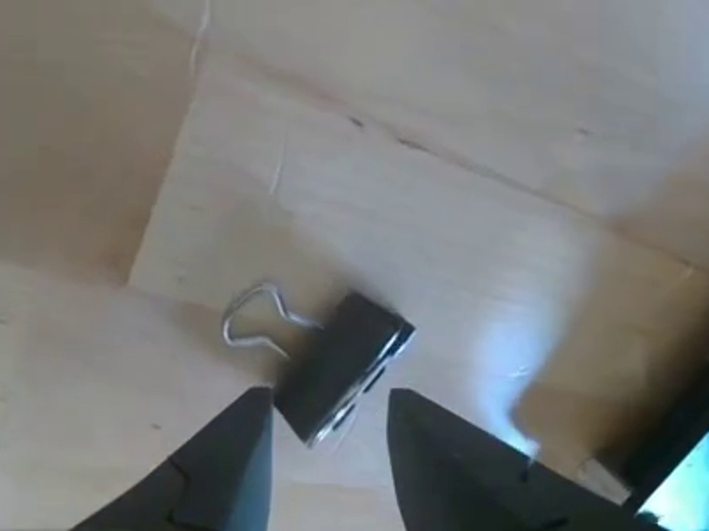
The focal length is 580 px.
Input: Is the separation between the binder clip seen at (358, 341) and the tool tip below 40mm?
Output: yes
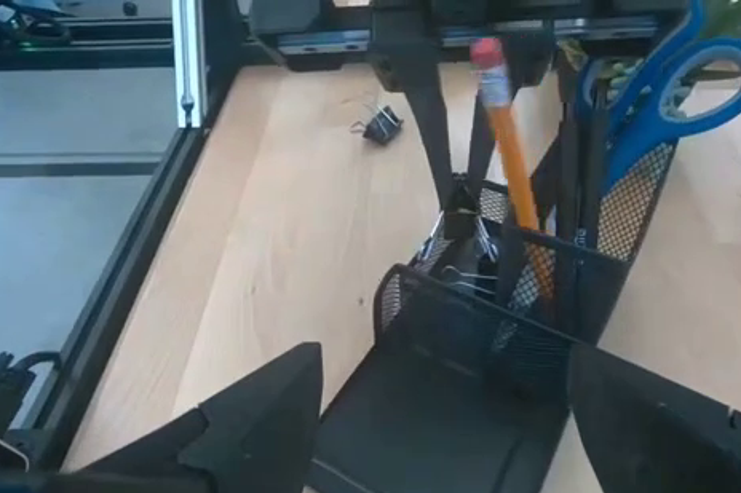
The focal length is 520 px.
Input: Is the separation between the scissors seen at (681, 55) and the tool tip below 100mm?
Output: no
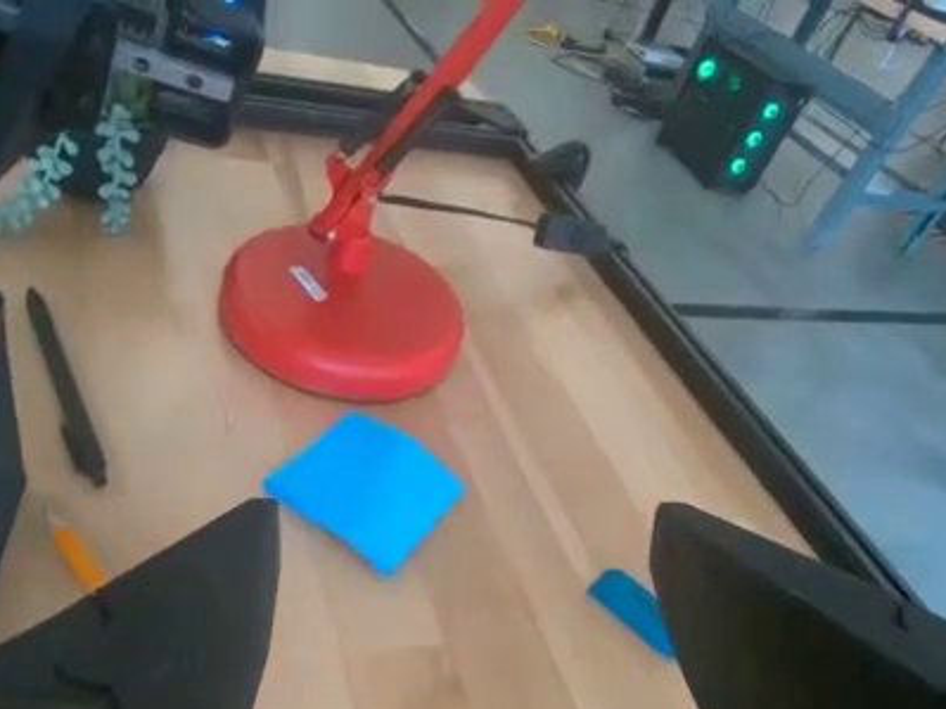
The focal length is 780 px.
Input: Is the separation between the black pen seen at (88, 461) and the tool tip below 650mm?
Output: yes
